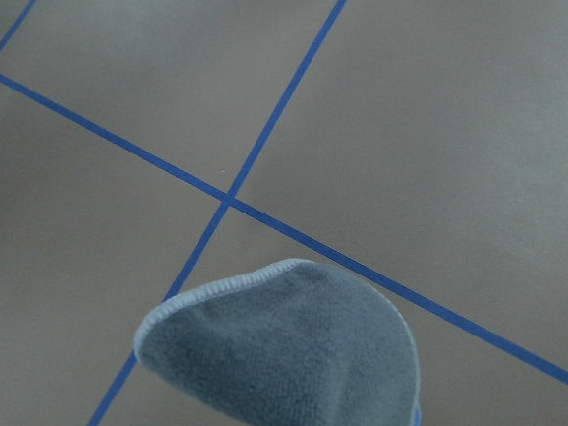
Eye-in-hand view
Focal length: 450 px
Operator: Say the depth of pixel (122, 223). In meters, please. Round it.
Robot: 0.51 m
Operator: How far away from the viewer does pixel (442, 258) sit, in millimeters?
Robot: 441 mm
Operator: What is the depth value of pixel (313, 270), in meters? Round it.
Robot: 0.22 m
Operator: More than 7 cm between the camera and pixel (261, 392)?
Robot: yes
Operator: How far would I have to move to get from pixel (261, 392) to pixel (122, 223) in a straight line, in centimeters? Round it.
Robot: 38 cm
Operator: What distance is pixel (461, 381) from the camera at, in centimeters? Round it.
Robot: 41 cm
